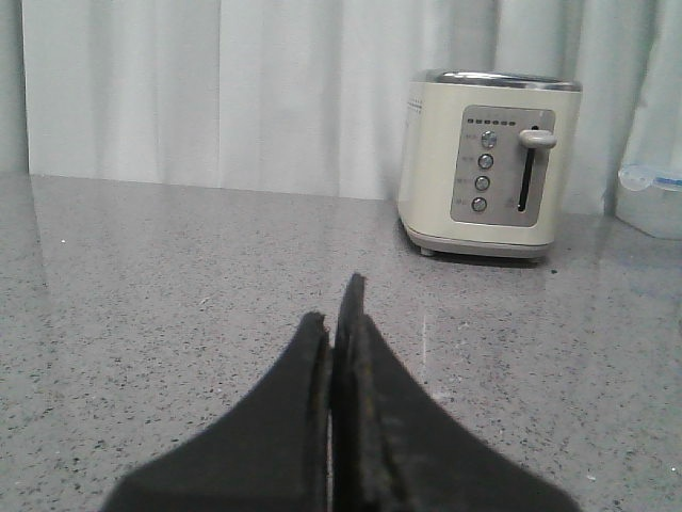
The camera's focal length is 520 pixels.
does the camera sit more than 85 centimetres from the surface at (58, 319)
Answer yes or no. No.
In this image, is the surface at (207, 437) over 3.9 centimetres away from the camera? Answer yes or no. Yes.
depth from camera for the surface at (13, 357)
A rough figure will do. About 31 centimetres.
Is the surface at (124, 65) in excess of 100 centimetres from the lens? Answer yes or no. No.
How much distance lies between the surface at (486, 37) and the surface at (207, 437), point to point? A rough figure will do. About 77 centimetres.
What's the range from the camera to the surface at (518, 136)? A rough figure will do. About 47 centimetres.
